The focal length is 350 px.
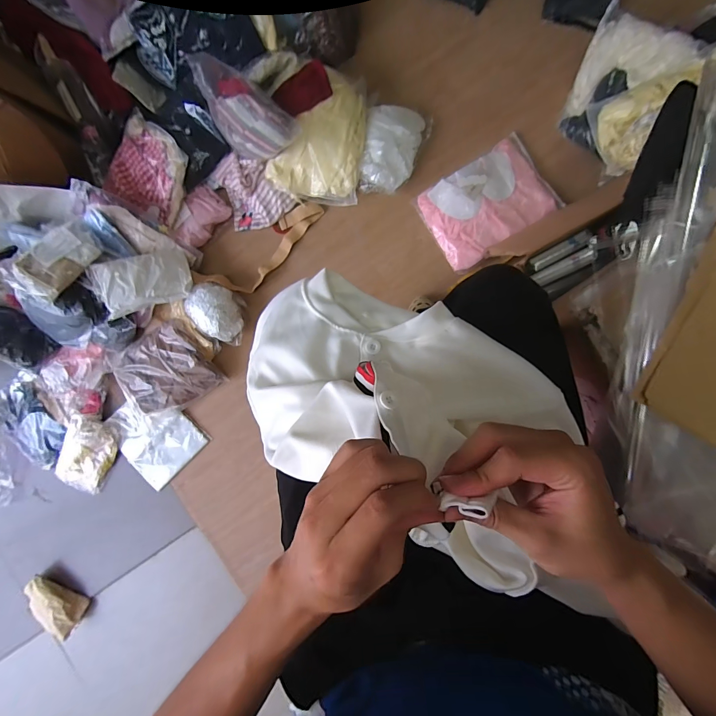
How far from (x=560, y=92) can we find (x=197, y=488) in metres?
1.49

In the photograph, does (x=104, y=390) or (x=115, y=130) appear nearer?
(x=115, y=130)

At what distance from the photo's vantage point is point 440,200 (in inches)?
36.21

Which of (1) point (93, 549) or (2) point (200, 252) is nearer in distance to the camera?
(2) point (200, 252)

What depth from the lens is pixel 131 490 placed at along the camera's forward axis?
1.07 metres

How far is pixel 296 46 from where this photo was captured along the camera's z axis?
36.15 inches

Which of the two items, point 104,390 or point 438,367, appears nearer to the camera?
point 438,367

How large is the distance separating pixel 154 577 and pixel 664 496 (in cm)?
129.1

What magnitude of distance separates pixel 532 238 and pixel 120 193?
105.4cm

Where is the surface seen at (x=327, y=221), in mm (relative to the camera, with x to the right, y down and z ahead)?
(-86, -385, 978)

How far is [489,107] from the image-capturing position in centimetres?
94.2

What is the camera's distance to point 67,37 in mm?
851

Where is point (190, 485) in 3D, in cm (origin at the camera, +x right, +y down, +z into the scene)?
(-50.0, 38.1, 103.1)

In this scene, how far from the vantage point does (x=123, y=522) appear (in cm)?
109.9

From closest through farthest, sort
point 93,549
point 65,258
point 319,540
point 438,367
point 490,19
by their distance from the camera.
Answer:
point 319,540
point 438,367
point 65,258
point 490,19
point 93,549

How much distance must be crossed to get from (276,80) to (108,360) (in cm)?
88.6

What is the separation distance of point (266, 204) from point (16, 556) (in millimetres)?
1327

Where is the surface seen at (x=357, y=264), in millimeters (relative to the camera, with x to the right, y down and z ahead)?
(-2, -266, 985)

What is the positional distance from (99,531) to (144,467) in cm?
30.3

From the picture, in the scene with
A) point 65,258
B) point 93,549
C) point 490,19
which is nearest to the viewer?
point 65,258

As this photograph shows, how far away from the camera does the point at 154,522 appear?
1.07 meters

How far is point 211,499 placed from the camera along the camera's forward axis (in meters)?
1.05

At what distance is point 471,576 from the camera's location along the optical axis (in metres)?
0.32
